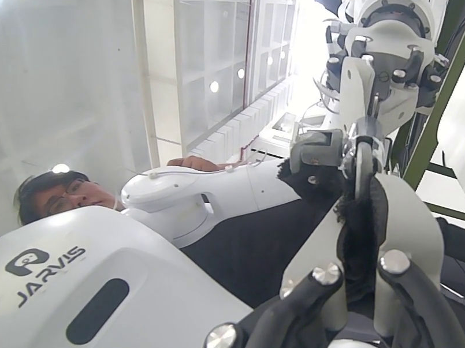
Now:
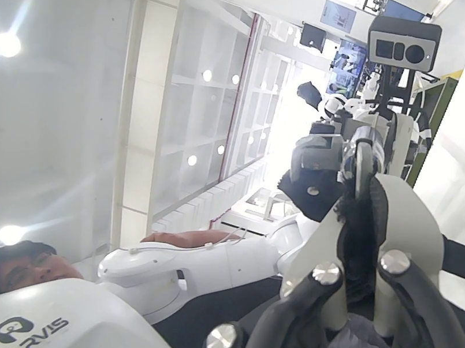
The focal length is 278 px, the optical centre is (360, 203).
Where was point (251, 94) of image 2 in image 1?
[265, 7]
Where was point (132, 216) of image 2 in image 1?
[167, 146]
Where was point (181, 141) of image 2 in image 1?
[200, 67]
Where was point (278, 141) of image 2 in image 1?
[299, 60]
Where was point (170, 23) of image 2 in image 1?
out of view
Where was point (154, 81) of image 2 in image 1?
[162, 1]
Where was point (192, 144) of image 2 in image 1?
[211, 69]
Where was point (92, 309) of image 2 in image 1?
[111, 235]
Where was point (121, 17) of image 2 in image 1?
out of view
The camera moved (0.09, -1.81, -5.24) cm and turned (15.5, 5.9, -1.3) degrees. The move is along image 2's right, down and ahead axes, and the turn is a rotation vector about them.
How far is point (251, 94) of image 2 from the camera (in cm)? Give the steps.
Match in image 1: (265, 7)
Lens distortion: too large to triangulate
Depth by eye ≈ 573.7 cm
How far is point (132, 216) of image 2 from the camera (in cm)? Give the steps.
Match in image 1: (167, 146)
Lens distortion: too large to triangulate
Depth by eye ≈ 419.4 cm
